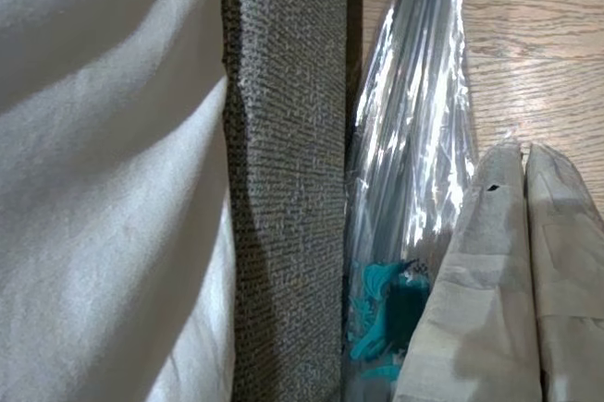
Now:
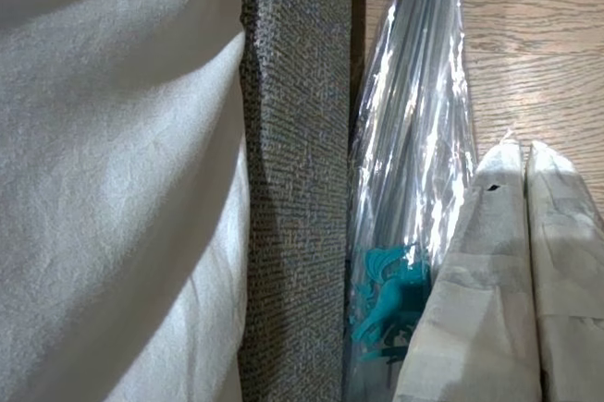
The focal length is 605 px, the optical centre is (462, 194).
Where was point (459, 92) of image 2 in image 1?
[460, 100]
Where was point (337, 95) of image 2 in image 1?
[331, 114]
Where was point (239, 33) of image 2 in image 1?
[220, 79]
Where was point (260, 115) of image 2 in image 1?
[246, 159]
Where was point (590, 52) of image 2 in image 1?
[596, 56]
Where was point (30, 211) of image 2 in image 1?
out of view
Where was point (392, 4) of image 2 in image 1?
[390, 6]
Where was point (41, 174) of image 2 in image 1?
out of view
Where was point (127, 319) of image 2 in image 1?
out of view
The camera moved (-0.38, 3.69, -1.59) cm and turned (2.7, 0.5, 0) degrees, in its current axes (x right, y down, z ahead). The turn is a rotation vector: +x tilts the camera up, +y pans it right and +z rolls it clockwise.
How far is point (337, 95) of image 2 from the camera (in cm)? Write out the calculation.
In image 1: (331, 114)
Lens distortion: small
With the camera's turn undone = (331, 114) rotated by (-2.7, -0.5, 0) degrees = (326, 143)
Shift in y = 143 − 95 = 48 px
Pixels from centre = 143 − 194 = -51 px
Depth = (focal length × move down − pixels from centre × move ahead) ÷ shift = (605 × 3.69 − (-51) × (-1.59)) ÷ 48 = (2232.45 − 81.09) ÷ 48 = 2151.36 ÷ 48 = 44.8 cm
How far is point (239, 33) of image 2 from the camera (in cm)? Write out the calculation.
In image 1: (220, 79)
Lens distortion: small
With the camera's turn undone = (220, 79) rotated by (-2.7, -0.5, 0) degrees = (216, 108)
Shift in y = 108 − 33 = 75 px
Pixels from centre = 108 − 194 = -86 px
Depth = (focal length × move down − pixels from centre × move ahead) ÷ shift = (605 × 3.69 − (-86) × (-1.59)) ÷ 75 = (2232.45 − 136.74) ÷ 75 = 2095.71 ÷ 75 = 27.9 cm
